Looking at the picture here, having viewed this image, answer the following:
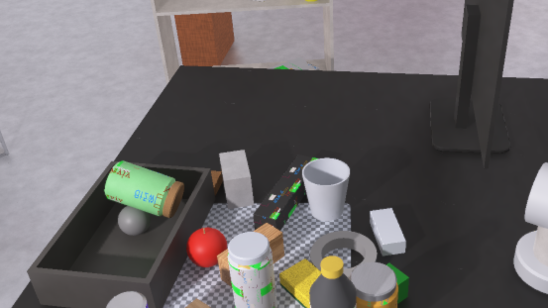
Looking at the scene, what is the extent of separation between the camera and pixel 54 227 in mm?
2162

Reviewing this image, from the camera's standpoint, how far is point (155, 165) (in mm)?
1221

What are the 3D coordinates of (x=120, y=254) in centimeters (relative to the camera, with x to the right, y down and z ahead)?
(-26.9, 17.7, 112.9)

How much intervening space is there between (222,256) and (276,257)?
104 mm

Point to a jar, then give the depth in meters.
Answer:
(375, 301), 0.872 meters

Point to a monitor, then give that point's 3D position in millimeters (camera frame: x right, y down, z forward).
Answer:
(481,49), at (410, -209, 1205)

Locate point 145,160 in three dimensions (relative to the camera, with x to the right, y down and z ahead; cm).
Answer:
(-27.5, 1.5, 137.3)

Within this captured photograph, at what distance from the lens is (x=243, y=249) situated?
911 mm

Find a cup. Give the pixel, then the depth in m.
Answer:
(326,196), 1.116 m

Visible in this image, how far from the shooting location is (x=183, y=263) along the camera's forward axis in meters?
1.10

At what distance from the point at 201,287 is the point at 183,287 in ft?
0.10

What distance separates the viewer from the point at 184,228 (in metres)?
1.09

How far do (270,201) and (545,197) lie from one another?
488mm

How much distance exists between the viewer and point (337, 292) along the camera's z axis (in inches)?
32.40

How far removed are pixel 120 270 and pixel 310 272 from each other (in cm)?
33.1

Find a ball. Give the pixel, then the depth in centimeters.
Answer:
(134,221), 113.2 centimeters

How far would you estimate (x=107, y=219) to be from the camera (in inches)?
47.73

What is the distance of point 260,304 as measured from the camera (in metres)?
0.94
